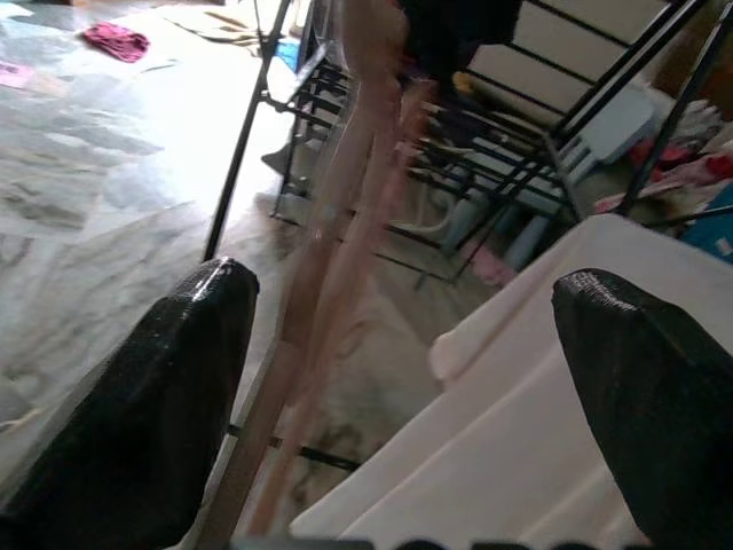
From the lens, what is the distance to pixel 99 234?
103.8cm

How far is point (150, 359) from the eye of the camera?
62 mm

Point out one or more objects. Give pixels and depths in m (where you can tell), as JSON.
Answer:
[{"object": "grey-veined marble floor", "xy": [104, 185], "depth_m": 1.154}, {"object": "small crumpled magenta cloth", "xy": [116, 39]}, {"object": "blurred pink plastic hanger", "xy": [345, 195]}, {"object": "pale cream cloth garment", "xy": [538, 401]}, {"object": "black metal drying rack", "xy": [515, 160]}]

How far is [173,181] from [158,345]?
1.311 m

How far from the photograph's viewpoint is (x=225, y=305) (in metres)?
0.081

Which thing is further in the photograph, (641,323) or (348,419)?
(348,419)

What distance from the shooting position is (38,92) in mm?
1326

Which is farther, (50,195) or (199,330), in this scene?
(50,195)

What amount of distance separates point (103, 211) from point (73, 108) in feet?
1.524

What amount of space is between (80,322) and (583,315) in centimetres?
98.7

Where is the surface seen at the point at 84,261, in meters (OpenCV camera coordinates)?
(-0.596, -0.020, 0.973)

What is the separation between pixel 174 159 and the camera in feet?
4.339

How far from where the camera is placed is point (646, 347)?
0.234 ft

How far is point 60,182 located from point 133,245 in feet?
0.866

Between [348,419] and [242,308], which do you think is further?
[348,419]

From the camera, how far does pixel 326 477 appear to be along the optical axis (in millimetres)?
835

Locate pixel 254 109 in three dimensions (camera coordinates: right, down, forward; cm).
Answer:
(-14.9, -21.4, 61.3)

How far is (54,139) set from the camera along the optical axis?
1.210 metres
